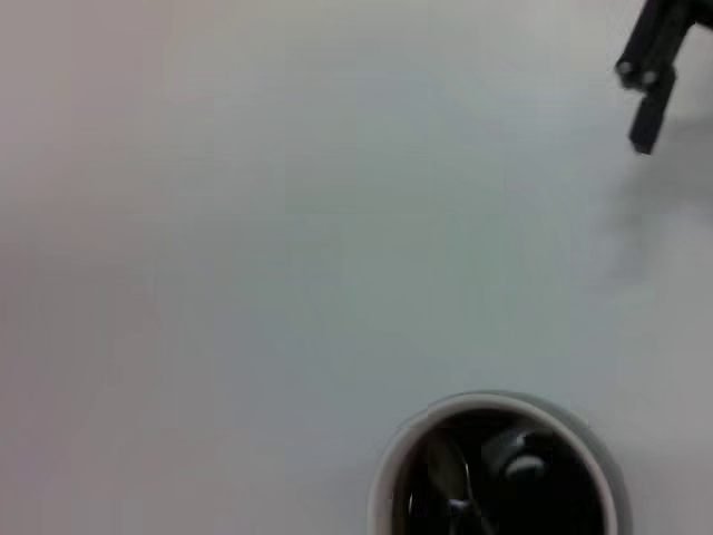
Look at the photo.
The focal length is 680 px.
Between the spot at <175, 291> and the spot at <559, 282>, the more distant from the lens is the spot at <175, 291>.
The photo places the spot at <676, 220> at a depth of 12.1 inches.
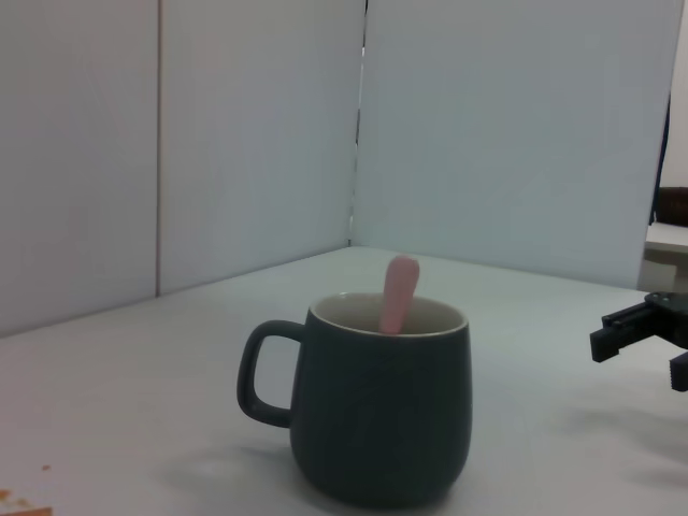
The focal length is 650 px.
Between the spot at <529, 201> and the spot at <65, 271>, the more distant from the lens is the spot at <529, 201>.
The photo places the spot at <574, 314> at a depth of 26.7 inches.
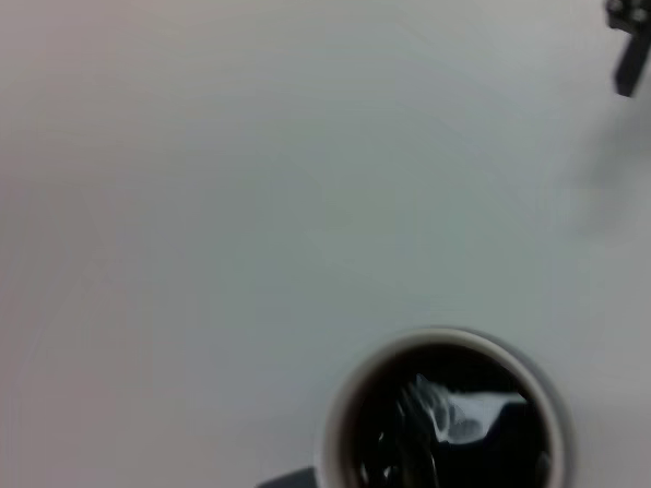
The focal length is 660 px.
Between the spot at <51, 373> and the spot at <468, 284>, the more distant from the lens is the spot at <51, 373>.
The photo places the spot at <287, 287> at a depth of 13.4 inches.
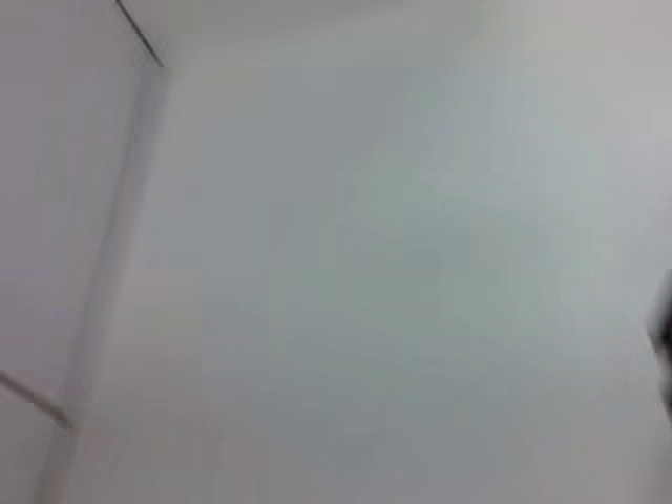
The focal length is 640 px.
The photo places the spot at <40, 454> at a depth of 17.5 inches.
